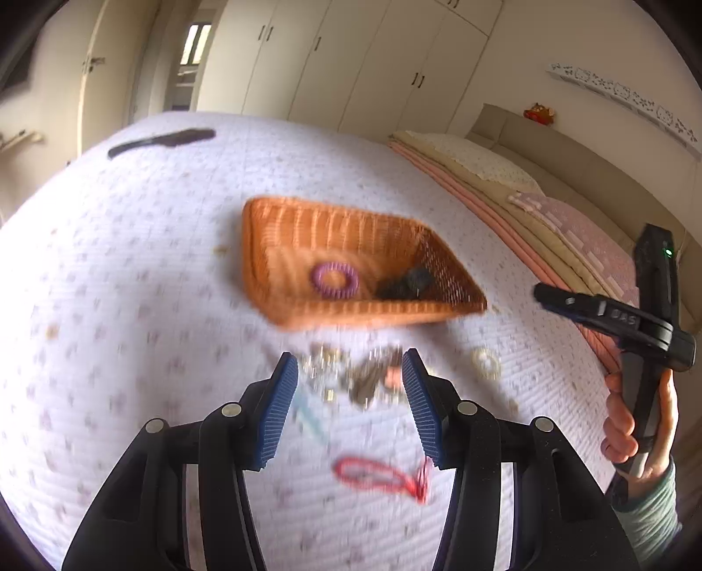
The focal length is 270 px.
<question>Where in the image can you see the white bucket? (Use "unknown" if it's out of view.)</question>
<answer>unknown</answer>
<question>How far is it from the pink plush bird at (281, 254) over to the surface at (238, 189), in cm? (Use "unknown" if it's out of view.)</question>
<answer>unknown</answer>
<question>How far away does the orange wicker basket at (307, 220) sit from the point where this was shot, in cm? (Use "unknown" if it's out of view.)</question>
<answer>I'd estimate 34.4 centimetres.</answer>
